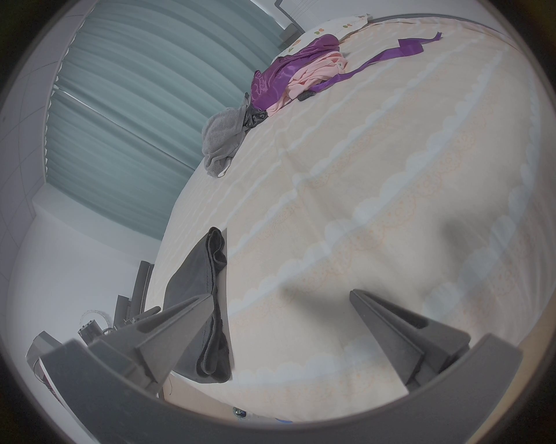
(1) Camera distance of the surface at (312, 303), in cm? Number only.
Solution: 9.8
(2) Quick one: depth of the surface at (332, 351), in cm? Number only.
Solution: 7.3
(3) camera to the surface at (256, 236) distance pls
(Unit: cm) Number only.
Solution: 17.8
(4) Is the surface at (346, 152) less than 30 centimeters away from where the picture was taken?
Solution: Yep
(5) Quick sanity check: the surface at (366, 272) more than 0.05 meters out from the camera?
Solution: Yep
